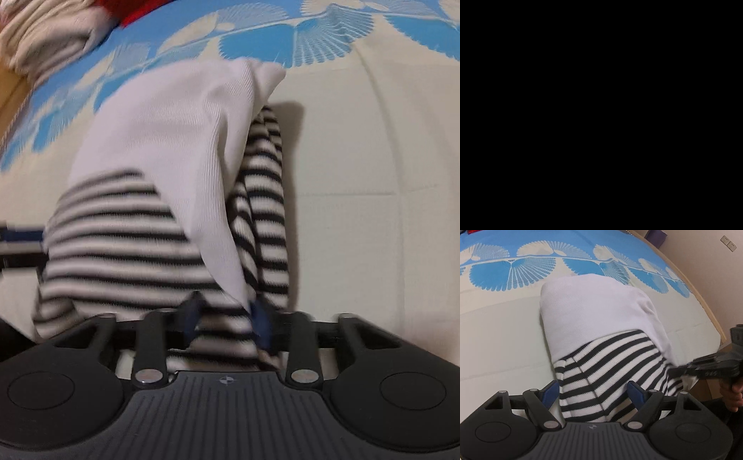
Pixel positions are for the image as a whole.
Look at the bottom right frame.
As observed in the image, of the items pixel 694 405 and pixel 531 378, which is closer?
pixel 694 405

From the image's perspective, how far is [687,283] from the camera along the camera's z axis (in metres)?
0.859

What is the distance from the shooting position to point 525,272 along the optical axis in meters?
0.307

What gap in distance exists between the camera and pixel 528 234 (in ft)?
1.380

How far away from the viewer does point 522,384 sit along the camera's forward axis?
186mm

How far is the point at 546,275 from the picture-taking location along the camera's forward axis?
1.084 feet

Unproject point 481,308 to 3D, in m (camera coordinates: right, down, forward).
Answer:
(-0.245, -0.079, 0.209)

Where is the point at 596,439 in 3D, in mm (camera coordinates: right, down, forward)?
(-2, 39, 50)

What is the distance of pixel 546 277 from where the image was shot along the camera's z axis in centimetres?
32.8

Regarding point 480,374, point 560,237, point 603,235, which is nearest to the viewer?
point 480,374

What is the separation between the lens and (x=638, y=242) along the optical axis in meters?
0.947

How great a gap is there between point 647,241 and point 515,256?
1.197 m

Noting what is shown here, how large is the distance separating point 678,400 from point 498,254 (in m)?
0.549

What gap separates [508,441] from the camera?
4.0 cm

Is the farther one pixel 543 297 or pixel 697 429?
pixel 543 297

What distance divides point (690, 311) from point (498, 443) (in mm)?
839

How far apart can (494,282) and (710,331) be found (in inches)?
40.83

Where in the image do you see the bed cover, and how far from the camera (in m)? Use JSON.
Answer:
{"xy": [501, 335], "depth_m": 0.206}
